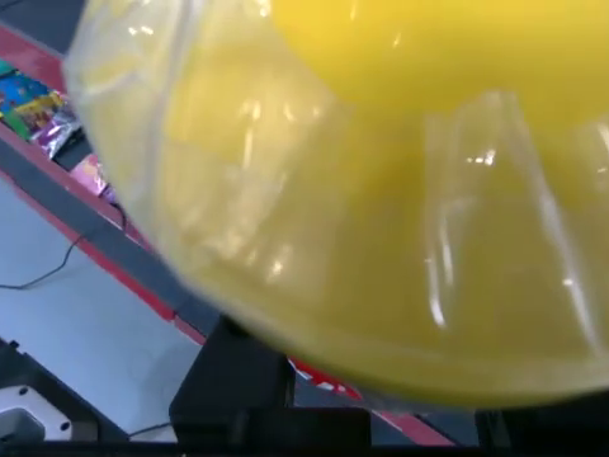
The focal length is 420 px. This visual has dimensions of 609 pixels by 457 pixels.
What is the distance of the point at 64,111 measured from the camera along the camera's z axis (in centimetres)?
105.6

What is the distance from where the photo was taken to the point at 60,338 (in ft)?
4.274

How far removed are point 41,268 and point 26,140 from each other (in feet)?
1.784

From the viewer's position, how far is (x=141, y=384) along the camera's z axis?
1205 mm

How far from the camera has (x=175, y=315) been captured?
119.6 centimetres

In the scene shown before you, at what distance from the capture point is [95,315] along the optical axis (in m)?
1.322

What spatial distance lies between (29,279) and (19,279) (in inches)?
1.26

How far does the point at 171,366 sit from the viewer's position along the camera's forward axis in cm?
120.5

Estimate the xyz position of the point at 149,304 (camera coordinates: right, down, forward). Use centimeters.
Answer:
(-44.3, 21.7, 124.6)

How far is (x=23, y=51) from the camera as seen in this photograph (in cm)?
53.1

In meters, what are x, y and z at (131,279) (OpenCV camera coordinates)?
(-0.503, 0.151, 1.272)

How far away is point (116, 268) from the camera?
4.265 ft

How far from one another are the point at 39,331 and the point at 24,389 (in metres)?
1.072

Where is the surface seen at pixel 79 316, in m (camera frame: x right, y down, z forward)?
(-0.677, 0.267, 1.328)

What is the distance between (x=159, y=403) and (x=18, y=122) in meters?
0.793

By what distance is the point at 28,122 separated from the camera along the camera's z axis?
1054 mm

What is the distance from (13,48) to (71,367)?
0.993m

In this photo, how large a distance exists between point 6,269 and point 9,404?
1.234m
